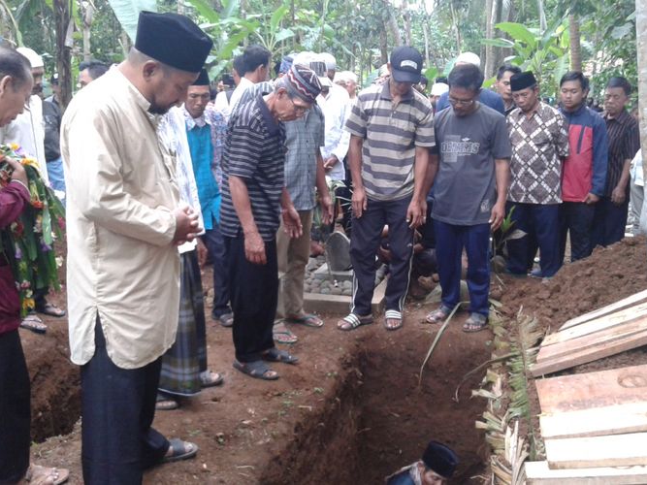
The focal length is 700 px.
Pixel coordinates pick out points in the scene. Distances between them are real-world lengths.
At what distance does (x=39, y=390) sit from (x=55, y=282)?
1783 mm

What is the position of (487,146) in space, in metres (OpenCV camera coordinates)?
(1.24, -0.72, 5.27)

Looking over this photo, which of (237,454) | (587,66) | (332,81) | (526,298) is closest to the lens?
(237,454)

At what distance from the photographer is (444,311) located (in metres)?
5.68

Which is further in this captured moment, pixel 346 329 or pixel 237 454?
pixel 346 329

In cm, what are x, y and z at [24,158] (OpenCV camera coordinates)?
(-137, -38, 317)

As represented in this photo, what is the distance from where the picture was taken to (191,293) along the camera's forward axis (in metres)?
3.62

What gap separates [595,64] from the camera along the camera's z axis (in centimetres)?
1008

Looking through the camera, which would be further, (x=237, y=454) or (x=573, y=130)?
(x=573, y=130)

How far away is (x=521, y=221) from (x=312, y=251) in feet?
6.82

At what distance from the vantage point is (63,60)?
284 inches

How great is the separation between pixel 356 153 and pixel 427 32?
60.2ft

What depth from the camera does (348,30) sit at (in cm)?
1798

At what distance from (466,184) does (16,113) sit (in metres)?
3.33

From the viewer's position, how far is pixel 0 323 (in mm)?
2805

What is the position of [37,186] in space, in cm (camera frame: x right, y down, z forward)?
(-134, -26, 324)

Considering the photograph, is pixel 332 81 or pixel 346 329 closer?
pixel 346 329

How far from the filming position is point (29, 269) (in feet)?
10.4

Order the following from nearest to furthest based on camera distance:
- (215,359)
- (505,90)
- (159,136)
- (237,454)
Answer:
(159,136) < (237,454) < (215,359) < (505,90)

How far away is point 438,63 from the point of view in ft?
81.4

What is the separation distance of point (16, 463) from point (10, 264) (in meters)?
0.85

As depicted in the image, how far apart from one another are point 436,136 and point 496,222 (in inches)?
32.0

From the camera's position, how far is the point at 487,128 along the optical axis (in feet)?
17.1
